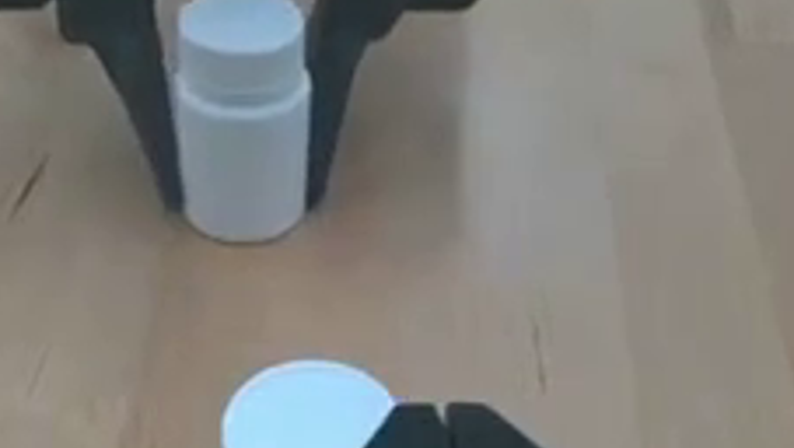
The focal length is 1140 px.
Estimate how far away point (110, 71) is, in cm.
35.6
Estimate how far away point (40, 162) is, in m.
0.383
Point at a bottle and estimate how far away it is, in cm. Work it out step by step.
Pixel: (243, 71)
Edges: (176, 113), (309, 113)
Size in the image = 309 − 176 = 133 px
Physical size ≈ 3.9 cm
Distance = focal length × physical size / size in the image = 1140 × 3.9 / 133 = 33.4 cm
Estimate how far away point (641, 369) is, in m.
0.328
